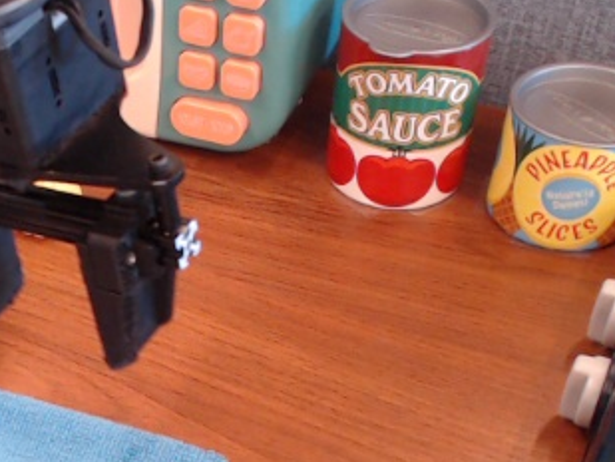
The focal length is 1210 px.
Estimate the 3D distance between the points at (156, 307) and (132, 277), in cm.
3.3
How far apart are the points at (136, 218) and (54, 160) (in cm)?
2.6
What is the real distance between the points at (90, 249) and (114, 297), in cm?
1.5
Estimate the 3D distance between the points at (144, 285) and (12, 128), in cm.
5.4
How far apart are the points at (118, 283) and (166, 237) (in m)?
0.018
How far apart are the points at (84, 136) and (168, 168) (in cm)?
3.1
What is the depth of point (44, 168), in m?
0.312
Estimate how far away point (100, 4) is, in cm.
31.7
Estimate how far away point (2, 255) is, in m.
0.376
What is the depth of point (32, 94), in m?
0.304
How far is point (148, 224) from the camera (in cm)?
31.7
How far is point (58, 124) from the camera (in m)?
0.316
